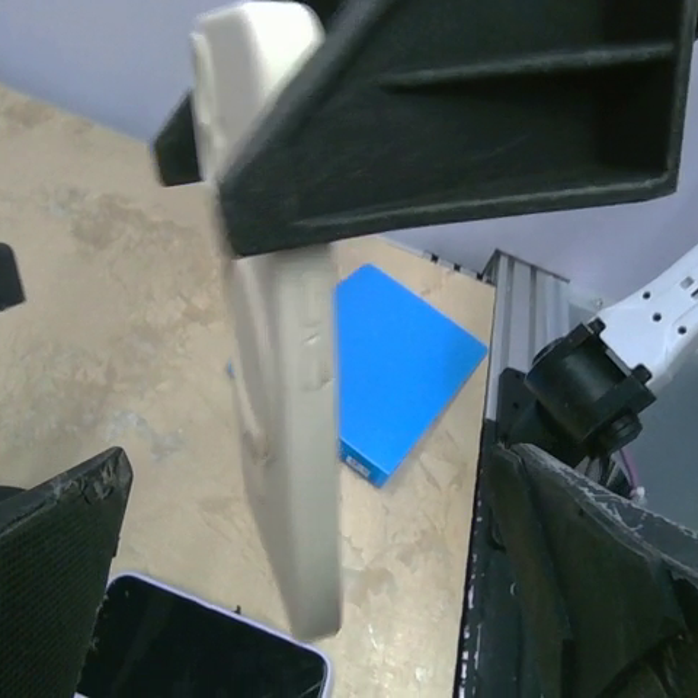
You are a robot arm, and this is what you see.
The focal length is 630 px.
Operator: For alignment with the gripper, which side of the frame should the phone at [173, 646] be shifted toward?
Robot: right
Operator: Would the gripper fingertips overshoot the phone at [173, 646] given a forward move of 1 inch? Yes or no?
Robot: no
